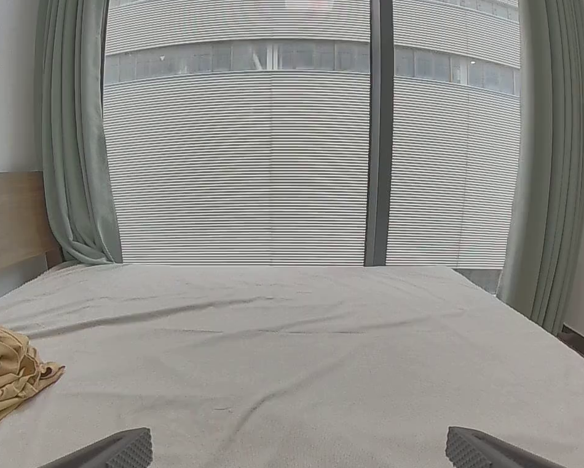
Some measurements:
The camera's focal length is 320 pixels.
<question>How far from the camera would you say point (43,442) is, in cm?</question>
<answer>Roughly 37.0 cm</answer>
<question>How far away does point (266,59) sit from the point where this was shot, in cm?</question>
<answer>Roughly 145.3 cm</answer>
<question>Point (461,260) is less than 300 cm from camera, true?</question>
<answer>Yes</answer>
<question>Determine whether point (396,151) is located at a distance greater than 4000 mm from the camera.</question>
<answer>No</answer>
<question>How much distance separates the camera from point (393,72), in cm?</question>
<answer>Roughly 136.9 cm</answer>
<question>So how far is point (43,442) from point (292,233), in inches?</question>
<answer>Roughly 52.1 in</answer>
